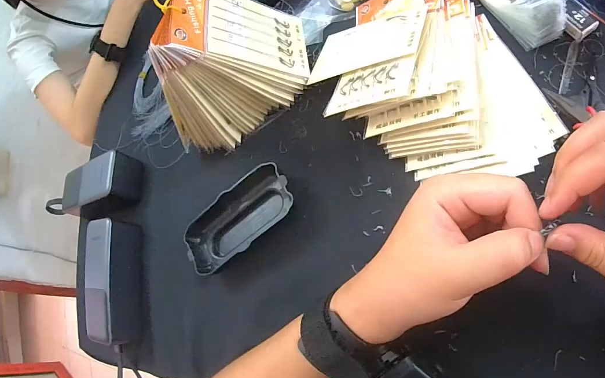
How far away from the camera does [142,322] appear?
341 millimetres

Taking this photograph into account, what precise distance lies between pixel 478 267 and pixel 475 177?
49 mm

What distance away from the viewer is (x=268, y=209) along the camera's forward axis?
30.4 cm

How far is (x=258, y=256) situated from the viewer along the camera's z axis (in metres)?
0.304

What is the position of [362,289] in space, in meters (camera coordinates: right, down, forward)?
(0.032, 0.056, 0.193)

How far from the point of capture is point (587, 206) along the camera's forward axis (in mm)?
205

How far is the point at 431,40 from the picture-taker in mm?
254

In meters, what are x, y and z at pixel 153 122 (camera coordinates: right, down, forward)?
(-0.185, -0.080, 0.402)

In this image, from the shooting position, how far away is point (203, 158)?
1.171 ft

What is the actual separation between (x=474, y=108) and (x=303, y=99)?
0.159 m

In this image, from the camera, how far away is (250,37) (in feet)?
0.908

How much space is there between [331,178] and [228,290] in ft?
0.446

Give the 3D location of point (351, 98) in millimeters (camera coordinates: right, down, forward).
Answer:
(35, -68, 262)

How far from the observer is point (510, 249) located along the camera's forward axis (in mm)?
134

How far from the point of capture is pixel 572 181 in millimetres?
131
